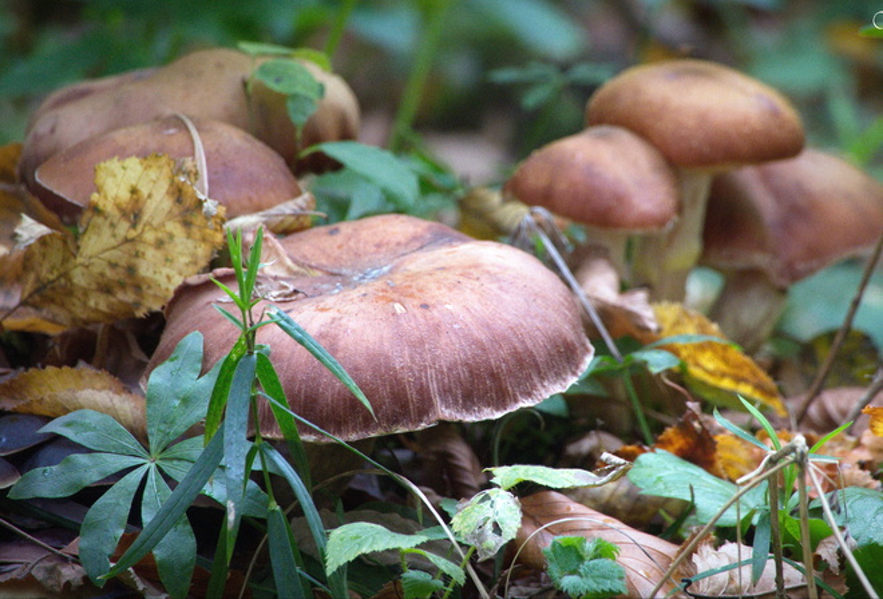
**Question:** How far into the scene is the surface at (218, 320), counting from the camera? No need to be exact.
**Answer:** Roughly 0.27 meters.

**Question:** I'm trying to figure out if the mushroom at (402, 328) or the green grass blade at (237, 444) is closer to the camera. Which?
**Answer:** The green grass blade.

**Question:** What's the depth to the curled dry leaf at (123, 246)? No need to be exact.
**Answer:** Roughly 0.30 meters.

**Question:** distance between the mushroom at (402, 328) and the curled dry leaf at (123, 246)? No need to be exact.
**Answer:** Roughly 0.08 meters.

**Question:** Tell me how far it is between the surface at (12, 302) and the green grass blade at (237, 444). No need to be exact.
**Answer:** Roughly 0.12 meters.

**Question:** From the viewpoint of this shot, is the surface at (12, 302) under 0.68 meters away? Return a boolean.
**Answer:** True

